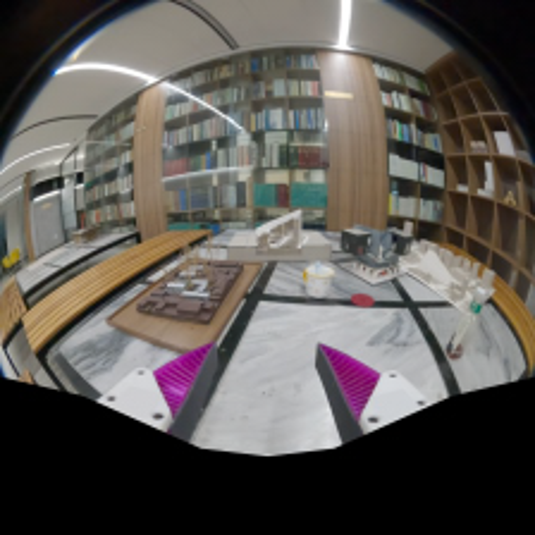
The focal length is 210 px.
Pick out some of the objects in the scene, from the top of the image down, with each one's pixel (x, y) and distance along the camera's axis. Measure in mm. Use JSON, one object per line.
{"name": "wooden bookshelf", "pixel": [242, 132], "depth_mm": 2179}
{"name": "white architectural model", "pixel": [283, 232], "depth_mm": 1166}
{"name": "brown architectural model", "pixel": [194, 292], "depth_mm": 690}
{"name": "red round lid", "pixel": [361, 299], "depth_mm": 695}
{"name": "wooden tray", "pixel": [182, 337], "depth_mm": 534}

